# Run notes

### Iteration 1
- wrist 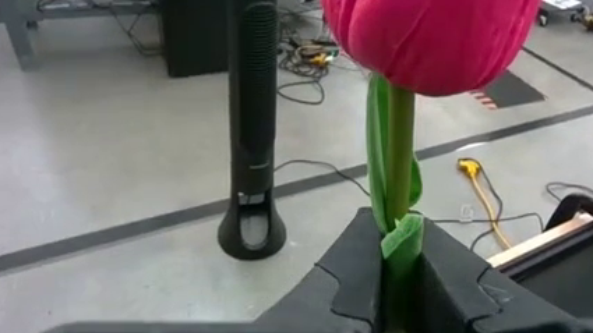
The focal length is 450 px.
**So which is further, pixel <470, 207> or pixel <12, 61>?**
pixel <12, 61>

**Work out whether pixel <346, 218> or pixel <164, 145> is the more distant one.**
pixel <164, 145>

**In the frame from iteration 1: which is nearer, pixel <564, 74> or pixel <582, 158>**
pixel <582, 158>


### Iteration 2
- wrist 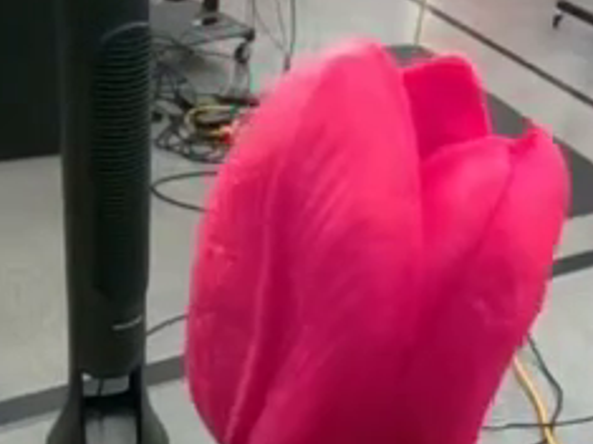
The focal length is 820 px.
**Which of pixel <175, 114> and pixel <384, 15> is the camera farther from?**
pixel <384, 15>

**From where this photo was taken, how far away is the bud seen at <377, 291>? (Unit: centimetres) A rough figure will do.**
8


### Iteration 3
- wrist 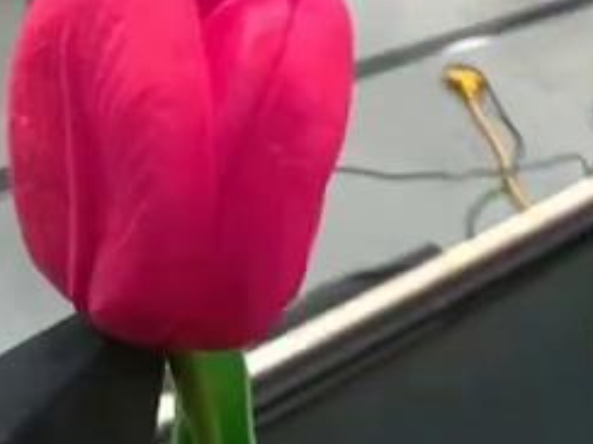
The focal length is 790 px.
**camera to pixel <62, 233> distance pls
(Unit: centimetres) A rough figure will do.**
9

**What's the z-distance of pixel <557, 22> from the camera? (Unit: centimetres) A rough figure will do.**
239

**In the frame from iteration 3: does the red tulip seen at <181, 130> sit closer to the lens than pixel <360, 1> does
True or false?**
true

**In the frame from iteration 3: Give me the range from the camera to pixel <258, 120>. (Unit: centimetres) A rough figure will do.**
8

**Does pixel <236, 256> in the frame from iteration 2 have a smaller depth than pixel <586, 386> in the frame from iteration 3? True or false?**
true

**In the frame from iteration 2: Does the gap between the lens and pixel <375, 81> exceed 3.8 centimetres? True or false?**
true

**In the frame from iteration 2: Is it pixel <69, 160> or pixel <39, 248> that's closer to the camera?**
pixel <69, 160>

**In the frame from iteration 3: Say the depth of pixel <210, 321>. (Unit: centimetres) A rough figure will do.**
8

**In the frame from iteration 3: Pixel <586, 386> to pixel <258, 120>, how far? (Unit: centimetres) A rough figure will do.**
50

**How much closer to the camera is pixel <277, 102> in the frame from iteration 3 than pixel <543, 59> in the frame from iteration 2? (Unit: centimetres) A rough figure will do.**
387

